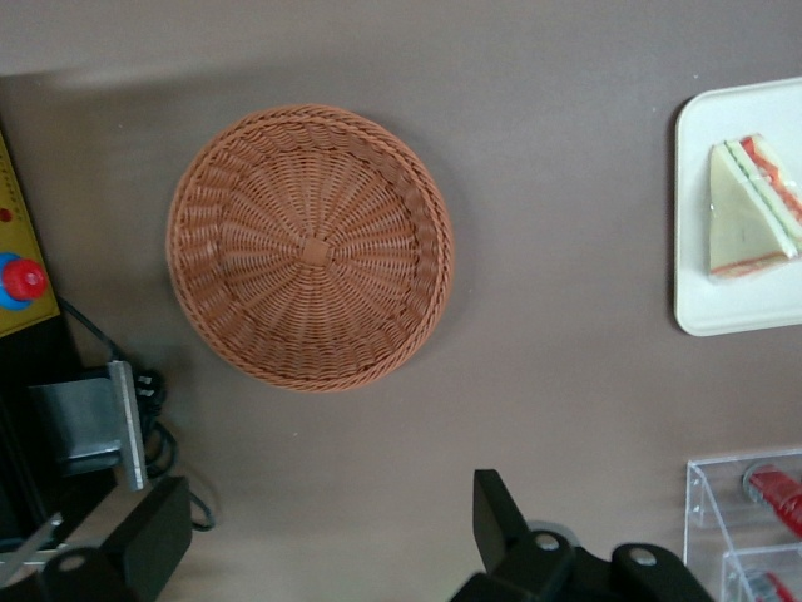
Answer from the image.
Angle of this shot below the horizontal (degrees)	76
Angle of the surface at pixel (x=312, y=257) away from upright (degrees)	87
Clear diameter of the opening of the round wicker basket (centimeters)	27.4
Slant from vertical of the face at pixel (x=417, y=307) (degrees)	34
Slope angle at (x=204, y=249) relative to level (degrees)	47
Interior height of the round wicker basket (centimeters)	4.5
